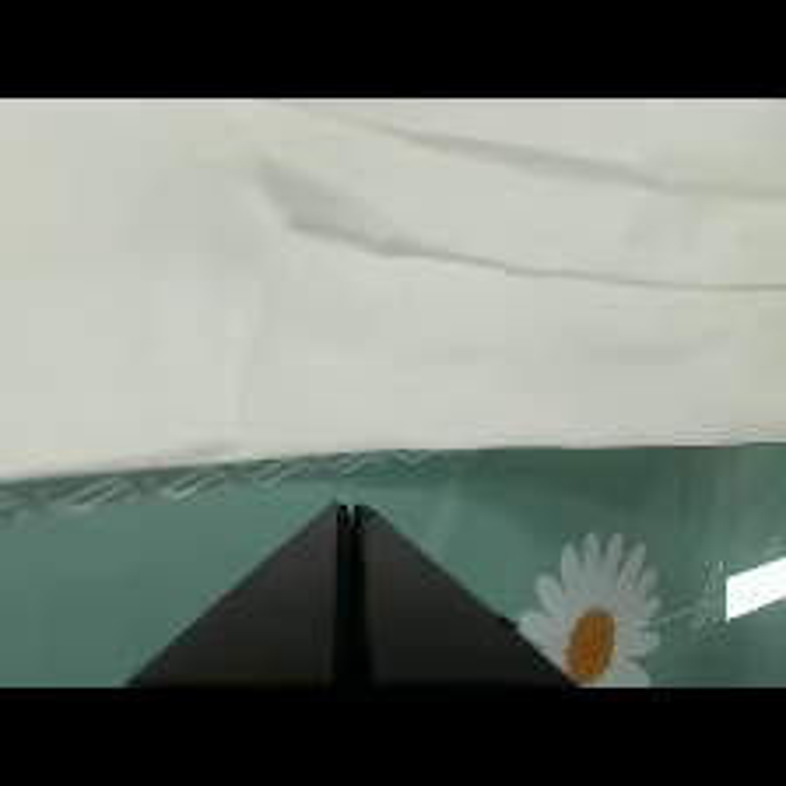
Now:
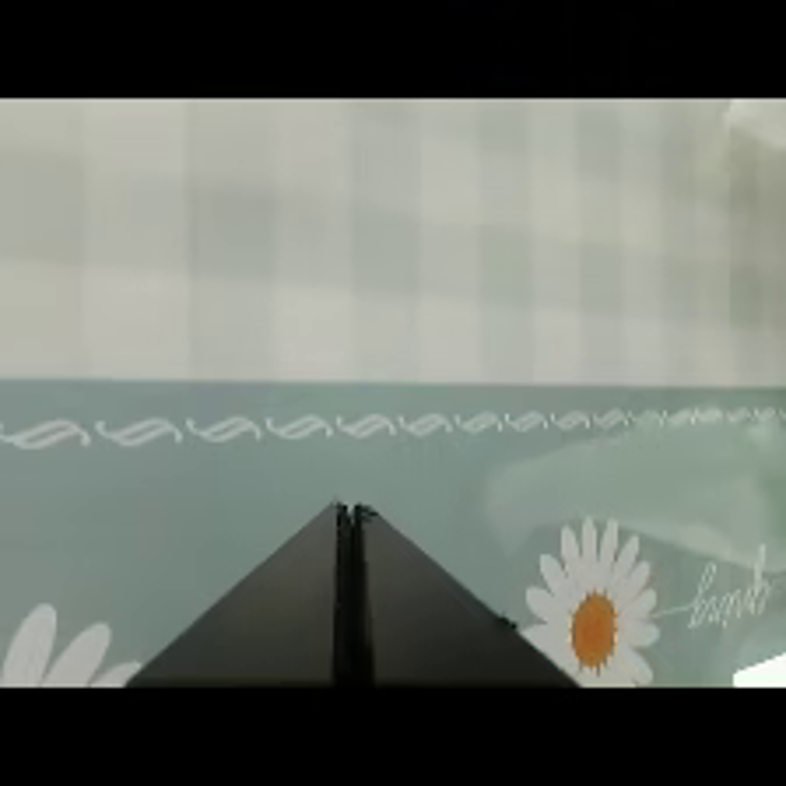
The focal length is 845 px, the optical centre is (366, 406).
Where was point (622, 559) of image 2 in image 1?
[626, 570]
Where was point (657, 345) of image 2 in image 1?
[678, 336]
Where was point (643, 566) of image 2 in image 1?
[649, 574]
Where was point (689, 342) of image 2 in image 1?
[712, 329]
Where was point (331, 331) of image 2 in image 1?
[312, 358]
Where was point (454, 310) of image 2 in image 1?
[453, 320]
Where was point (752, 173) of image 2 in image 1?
out of view
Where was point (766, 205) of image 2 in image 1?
out of view
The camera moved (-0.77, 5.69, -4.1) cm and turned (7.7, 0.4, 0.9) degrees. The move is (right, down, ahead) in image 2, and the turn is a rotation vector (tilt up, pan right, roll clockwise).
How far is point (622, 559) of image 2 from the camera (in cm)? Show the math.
In image 1: (626, 570)
Lens distortion: small
Without the rotation = (626, 570) rotated by (-7.7, -0.4, -0.9) degrees = (632, 687)
Parallax in y = 687 − 559 = 128 px
Pixels from centre = 687 − 406 = 281 px
Depth = (focal length × move down − pixels from centre × move ahead) ÷ parallax = (845 × 5.69 − 281 × (-4.1)) ÷ 128 = (4808.05 − (-1152.1)) ÷ 128 = 5960.15 ÷ 128 = 46.6 cm
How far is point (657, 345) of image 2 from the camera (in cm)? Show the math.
In image 1: (678, 336)
Lens distortion: small
Without the rotation = (678, 336) rotated by (-7.7, -0.4, -0.9) degrees = (670, 445)
Parallax in y = 445 − 345 = 100 px
Pixels from centre = 445 − 406 = 39 px
Depth = (focal length × move down − pixels from centre × move ahead) ÷ parallax = (845 × 5.69 − 39 × (-4.1)) ÷ 100 = (4808.05 − (-159.9)) ÷ 100 = 4967.95 ÷ 100 = 49.7 cm
